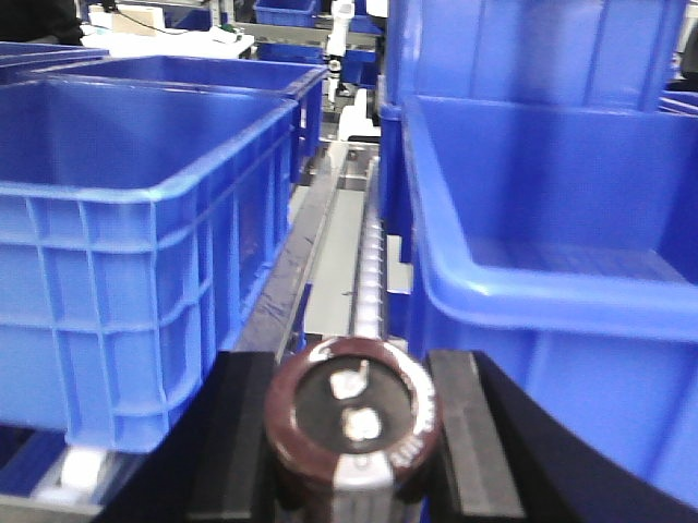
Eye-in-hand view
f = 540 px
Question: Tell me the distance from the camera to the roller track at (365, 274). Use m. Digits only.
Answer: 0.596

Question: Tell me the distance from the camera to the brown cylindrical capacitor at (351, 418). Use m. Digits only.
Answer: 0.083

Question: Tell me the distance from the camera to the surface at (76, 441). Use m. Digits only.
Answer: 0.313

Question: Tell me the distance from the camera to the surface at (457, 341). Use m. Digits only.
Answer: 0.217

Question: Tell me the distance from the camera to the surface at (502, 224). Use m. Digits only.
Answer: 0.660

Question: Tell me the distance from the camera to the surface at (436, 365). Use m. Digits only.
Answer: 0.102

